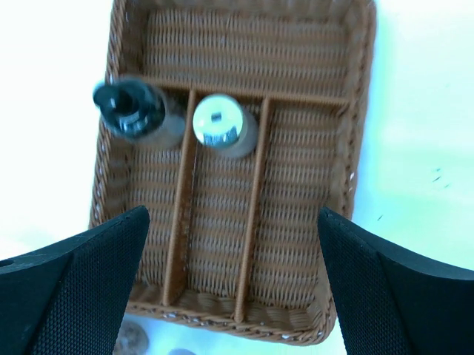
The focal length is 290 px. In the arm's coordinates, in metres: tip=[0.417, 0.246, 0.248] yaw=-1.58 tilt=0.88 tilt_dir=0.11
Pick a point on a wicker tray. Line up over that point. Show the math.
Wicker tray: at (232, 264)
Going straight down, the gripper lands at: (265, 191)
Offset right in the picture ≈ -0.042 m
Offset up in the picture ≈ -0.094 m
Picture right, in the arm's axes = (cos(yaw), sin(yaw)) = (cos(-1.58), sin(-1.58)) = (-0.009, -1.000)
Picture up, in the arm's axes = (-sin(yaw), cos(yaw)) = (1.000, -0.009)
Move = offset right × picture right + offset up × picture up = -0.042 × (-0.009, -1.000) + (-0.094) × (1.000, -0.009) = (-0.094, 0.043) m
Target = tip + move = (0.417, 0.246) + (-0.094, 0.043) = (0.323, 0.289) m
Distance to move = √((-0.094)² + 0.043²) = 0.103 m
Lined up before the move (within 0.02 m)? 0.103 ≥ 0.02, so no
